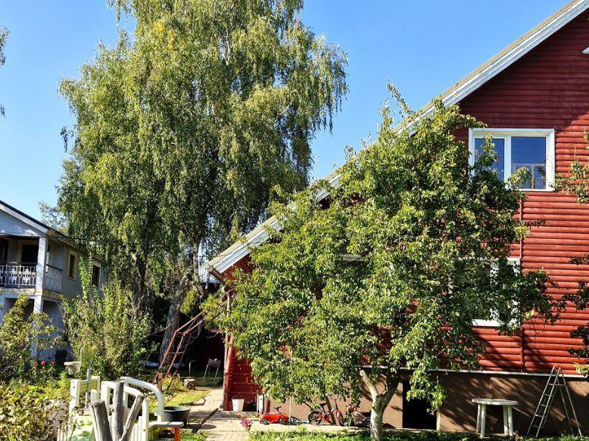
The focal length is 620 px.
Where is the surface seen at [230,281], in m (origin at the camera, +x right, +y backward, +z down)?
(-1.29, -12.37, 1.24)

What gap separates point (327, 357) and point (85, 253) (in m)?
22.9

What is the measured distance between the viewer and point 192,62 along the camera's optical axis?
2301 cm

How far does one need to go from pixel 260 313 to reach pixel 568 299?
583 centimetres

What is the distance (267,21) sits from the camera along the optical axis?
81.2 ft

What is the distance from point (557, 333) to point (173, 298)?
14100mm

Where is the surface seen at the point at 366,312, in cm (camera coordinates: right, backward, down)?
(111, -956, 143)

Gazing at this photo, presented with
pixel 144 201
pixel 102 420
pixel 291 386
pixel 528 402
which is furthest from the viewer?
pixel 144 201

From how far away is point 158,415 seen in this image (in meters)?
10.1

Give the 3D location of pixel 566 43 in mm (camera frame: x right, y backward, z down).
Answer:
(6130, -14733, -3964)

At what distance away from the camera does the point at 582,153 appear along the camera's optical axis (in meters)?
14.2

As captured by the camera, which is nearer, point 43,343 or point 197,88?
point 43,343

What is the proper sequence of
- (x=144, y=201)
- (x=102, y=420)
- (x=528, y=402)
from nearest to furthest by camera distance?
(x=102, y=420)
(x=528, y=402)
(x=144, y=201)

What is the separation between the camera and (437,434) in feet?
42.1

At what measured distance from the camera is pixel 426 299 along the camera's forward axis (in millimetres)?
9388

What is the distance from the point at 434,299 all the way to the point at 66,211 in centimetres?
2033

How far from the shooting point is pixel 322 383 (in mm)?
10005

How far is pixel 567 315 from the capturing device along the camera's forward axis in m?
13.6

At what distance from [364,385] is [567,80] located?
823 centimetres

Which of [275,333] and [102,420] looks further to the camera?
[275,333]

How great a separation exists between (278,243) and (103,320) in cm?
625

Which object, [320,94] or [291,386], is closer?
[291,386]

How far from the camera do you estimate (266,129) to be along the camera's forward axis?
22989mm
